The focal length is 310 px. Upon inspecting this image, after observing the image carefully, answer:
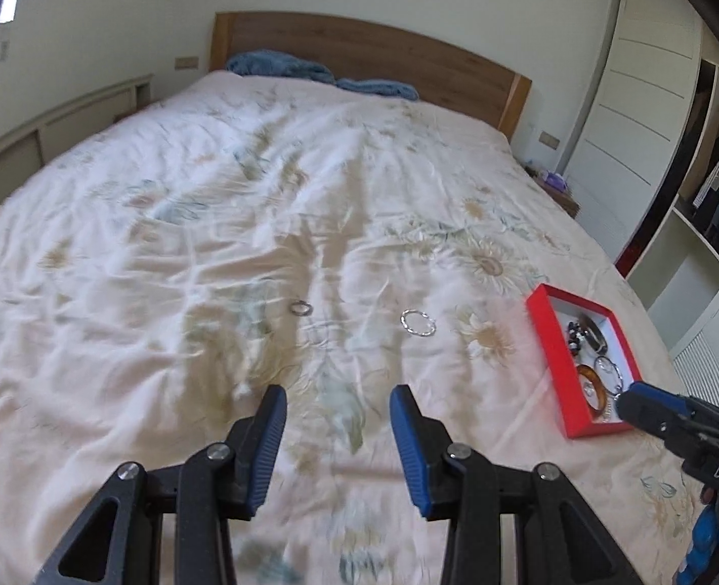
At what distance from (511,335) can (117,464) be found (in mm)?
414

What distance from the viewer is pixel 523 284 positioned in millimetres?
430

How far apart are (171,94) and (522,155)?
7.746 ft

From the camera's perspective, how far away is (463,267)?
0.42 meters

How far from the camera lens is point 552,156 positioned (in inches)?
69.10

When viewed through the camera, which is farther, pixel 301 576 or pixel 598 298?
pixel 598 298

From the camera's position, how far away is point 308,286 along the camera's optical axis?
332 mm

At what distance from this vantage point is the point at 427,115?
1203 millimetres

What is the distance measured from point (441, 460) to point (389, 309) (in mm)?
267

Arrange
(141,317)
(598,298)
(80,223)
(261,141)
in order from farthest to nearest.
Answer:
(261,141) → (598,298) → (80,223) → (141,317)

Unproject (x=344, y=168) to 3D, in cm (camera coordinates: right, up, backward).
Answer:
(-2.5, 22.1, -52.4)

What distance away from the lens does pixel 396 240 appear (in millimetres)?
432

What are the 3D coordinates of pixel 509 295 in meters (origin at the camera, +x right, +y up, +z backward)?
(0.213, -0.001, -0.405)

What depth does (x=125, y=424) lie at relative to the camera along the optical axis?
154mm

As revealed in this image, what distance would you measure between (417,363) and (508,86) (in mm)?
1934

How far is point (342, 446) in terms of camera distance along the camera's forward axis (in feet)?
0.70

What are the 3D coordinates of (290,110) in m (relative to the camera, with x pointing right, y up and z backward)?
(-0.220, 0.618, -0.902)

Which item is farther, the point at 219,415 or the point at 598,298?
the point at 598,298

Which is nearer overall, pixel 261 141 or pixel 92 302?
pixel 92 302

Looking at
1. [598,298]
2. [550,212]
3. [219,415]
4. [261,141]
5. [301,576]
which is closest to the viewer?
[301,576]

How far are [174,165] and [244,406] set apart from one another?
0.52m

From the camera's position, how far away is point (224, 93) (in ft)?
3.33

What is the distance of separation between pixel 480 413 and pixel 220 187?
0.45 metres
